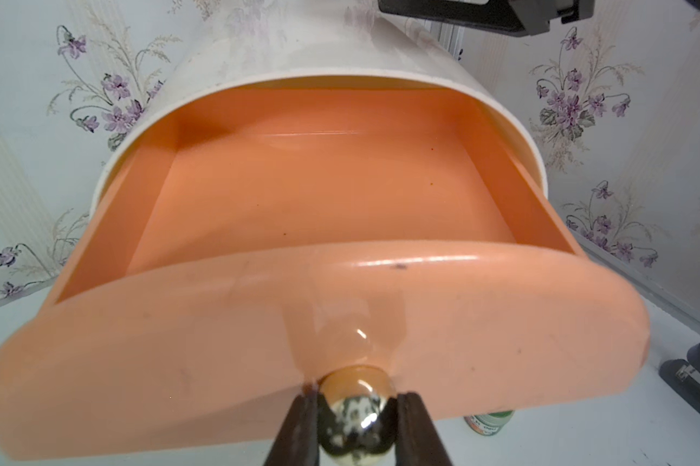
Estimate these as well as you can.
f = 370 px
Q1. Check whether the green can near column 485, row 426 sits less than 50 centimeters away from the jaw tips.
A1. Yep.

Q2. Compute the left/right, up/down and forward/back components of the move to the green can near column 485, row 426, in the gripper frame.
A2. Right by 9.5 centimeters, down by 18.0 centimeters, forward by 11.4 centimeters.

